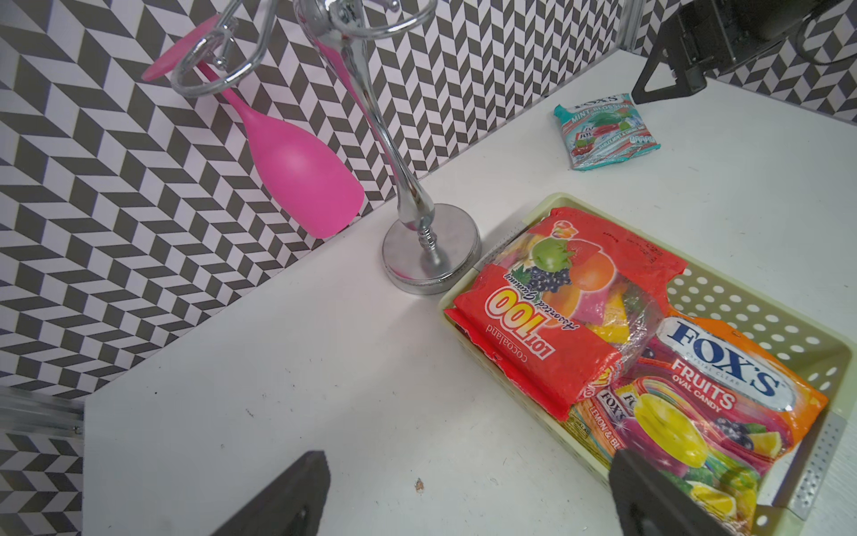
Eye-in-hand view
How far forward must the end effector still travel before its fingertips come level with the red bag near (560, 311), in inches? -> 6.1 inches from the fingertips.
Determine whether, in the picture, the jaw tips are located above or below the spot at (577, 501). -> The jaw tips appear above the spot at (577, 501) in the picture.
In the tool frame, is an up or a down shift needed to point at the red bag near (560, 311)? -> Move down.
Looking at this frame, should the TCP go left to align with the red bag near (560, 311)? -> No
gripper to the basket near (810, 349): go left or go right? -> right
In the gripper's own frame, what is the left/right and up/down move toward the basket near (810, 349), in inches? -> It's 12.0 inches right and 2.8 inches down in the gripper's frame.
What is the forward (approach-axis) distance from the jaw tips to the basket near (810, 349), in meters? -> 0.144 meters from the fingertips.
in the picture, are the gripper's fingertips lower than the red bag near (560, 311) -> Yes.
